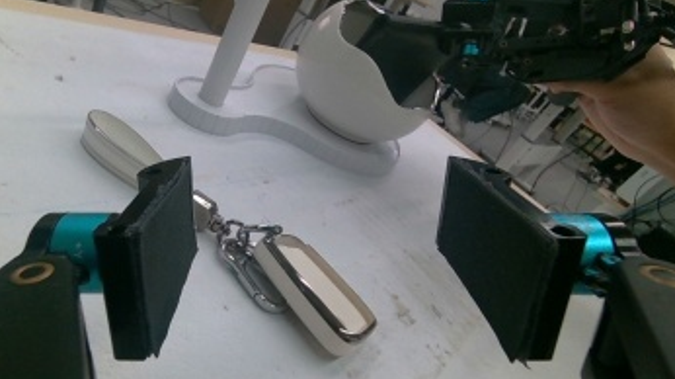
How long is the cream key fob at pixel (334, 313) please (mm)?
Physically, the cream key fob at pixel (334, 313) is about 66 mm in length.
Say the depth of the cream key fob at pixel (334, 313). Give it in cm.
The z-distance from the camera to the cream key fob at pixel (334, 313) is 19.2 cm.
